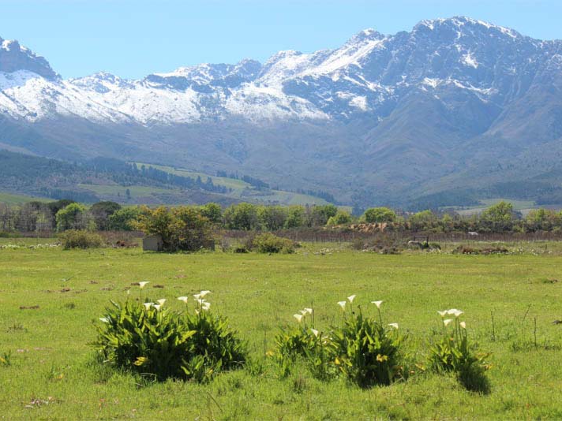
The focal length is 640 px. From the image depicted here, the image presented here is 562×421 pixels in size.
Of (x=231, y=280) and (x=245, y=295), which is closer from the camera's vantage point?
(x=245, y=295)

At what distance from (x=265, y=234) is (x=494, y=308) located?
51.5 metres

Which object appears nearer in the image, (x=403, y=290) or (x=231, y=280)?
(x=403, y=290)

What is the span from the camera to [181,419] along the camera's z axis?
1184 cm

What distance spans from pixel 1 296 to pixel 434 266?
1215 inches

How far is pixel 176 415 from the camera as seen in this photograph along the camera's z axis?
12001 mm

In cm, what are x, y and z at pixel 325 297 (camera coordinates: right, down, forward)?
(196, 384, 2835)

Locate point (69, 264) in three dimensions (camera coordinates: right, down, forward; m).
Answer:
(-16.09, 4.12, 49.33)

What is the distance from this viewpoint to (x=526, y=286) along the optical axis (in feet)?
108

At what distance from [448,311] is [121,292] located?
20389mm

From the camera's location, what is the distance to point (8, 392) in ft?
44.2

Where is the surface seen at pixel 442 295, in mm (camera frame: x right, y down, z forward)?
(7276, 3826, 28959)

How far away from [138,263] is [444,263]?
80.6 feet

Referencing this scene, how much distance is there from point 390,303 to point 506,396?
1366 centimetres

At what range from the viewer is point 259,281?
3624cm

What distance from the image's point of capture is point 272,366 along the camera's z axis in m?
14.7

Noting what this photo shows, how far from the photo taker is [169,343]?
1443 cm

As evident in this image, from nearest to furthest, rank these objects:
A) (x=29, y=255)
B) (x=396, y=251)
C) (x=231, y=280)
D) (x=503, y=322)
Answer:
(x=503, y=322)
(x=231, y=280)
(x=29, y=255)
(x=396, y=251)

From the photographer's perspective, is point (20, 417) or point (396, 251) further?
point (396, 251)

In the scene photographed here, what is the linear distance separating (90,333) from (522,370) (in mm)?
12527

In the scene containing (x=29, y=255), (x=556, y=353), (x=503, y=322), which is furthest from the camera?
(x=29, y=255)

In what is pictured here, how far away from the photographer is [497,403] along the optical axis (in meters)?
12.3

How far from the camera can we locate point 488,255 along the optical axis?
6381 centimetres
